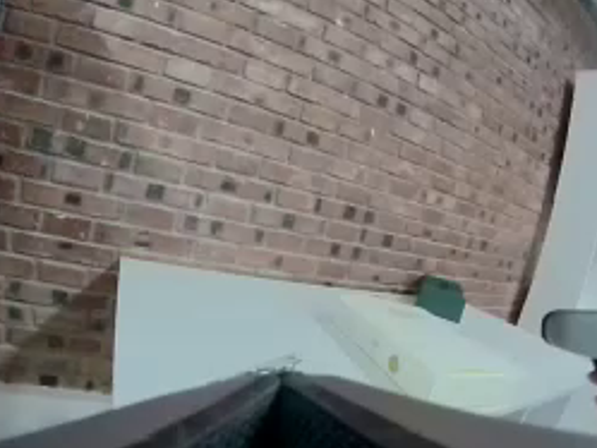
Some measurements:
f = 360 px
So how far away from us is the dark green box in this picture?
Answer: 100.9 centimeters
